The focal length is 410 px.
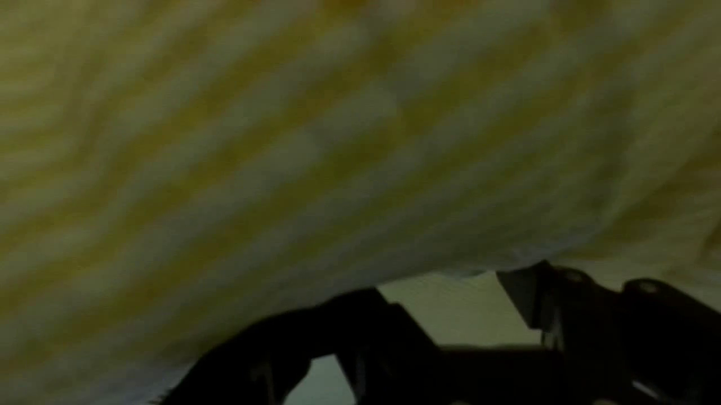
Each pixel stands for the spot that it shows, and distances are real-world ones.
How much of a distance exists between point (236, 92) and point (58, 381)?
69 millimetres

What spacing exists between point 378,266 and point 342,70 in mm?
48

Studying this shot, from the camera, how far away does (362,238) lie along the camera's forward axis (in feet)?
0.28

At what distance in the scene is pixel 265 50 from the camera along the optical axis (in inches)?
2.86

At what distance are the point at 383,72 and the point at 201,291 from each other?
5.5 cm

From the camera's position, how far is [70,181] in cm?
8.1

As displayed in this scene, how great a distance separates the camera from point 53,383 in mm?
84

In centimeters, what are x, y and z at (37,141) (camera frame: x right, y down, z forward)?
(-6.6, -1.3, 8.5)

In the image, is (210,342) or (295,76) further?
(210,342)

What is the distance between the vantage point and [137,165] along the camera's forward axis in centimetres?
7.6

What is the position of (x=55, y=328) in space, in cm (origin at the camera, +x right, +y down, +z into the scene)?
(-5.8, 2.3, 7.8)

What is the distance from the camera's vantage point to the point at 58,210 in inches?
3.12

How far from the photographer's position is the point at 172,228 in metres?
0.08

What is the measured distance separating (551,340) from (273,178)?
0.275ft

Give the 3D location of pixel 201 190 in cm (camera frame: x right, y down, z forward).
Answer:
(-3.0, -0.3, 7.6)

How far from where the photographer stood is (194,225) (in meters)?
0.08

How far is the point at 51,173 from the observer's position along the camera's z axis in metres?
0.08

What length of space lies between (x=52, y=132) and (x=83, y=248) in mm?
27

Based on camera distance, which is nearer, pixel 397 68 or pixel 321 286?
pixel 397 68

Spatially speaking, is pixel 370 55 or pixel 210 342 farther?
pixel 210 342

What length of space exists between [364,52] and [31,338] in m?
0.08
